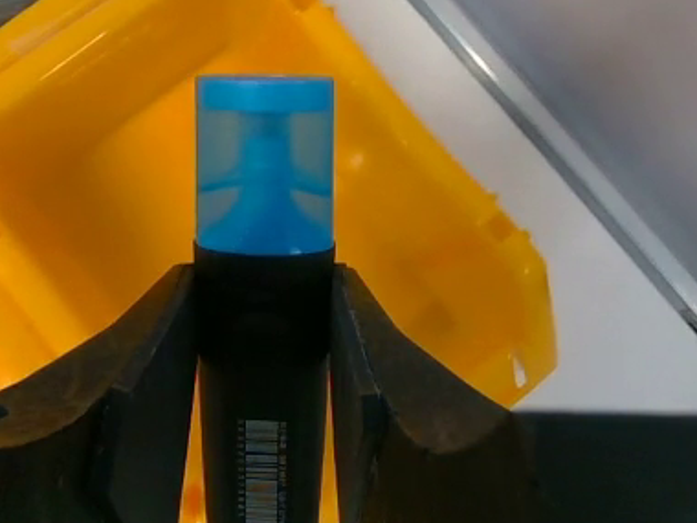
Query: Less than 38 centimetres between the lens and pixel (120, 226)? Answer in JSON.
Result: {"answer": true}
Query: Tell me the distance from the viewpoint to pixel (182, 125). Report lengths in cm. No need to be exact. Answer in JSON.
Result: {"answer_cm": 27}
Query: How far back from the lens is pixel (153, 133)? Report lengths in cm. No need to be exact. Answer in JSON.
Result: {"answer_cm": 27}
